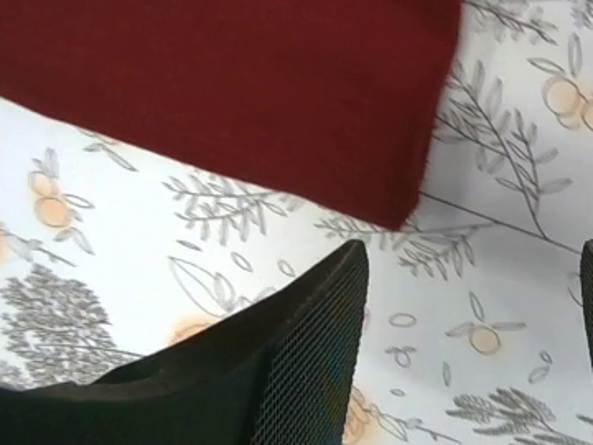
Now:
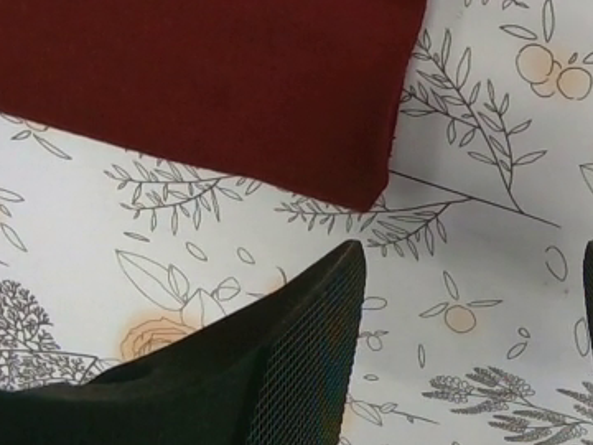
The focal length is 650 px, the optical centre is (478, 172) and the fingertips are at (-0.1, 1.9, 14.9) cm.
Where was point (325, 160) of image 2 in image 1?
[362, 180]
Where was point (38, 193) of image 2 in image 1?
[106, 201]
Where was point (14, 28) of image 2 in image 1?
[92, 52]
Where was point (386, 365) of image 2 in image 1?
[412, 381]
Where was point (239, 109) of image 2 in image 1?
[286, 130]
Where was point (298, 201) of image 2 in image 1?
[336, 219]
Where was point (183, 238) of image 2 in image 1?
[231, 248]
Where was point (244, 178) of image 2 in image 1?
[287, 194]
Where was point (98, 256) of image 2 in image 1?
[153, 262]
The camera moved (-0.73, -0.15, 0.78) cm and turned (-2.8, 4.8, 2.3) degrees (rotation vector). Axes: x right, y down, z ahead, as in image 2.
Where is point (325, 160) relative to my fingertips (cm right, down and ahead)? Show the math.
Match in image 1: (362, 180)
Lens distortion: small
Corrected for the turn = (362, 180) rotated by (2.8, -4.8, -2.3) degrees = (305, 154)
Shift in x = 305 - 325 = -20 px
Pixels from centre = 305 - 478 = -173 px
Depth = (focal length · move right - pixels from centre · move ahead) / shift = (650 · (-0.73) - (-173) · 0.78) / (-20) = (-474.5 - (-134.94)) / (-20) = -339.56 / (-20) = 17.0 cm
Right of the camera = (x - centre x) · depth / focal length = (325 - 478) · 17.0 / 650 = -4.0 cm
Down from the camera = (y - centre y) · depth / focal length = (160 - 172) · 17.0 / 650 = -0.3 cm
Offset = (right, down, depth) - fingertips = (-4.0, -0.3, 17.0) - (-0.1, 1.9, 14.9) = (-3.9, -2.2, 2.1) cm
Between the fingers? no
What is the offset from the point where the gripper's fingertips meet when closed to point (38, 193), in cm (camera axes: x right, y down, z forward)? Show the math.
Match in image 1: (106, 201)
Lens distortion: small
Corrected for the turn = (106, 201) rotated by (2.8, -4.8, -2.3) degrees = (32, 187)
Shift in x = 32 - 38 = -6 px, too small to triangulate
Depth by eye ≈ 18.9 cm
Right of the camera ≈ -13.0 cm
Down from the camera ≈ 0.6 cm
Offset = (right, down, depth) - fingertips = (-13.0, 0.6, 18.9) - (-0.1, 1.9, 14.9) = (-12.9, -1.3, 4.0) cm
Between the fingers? no
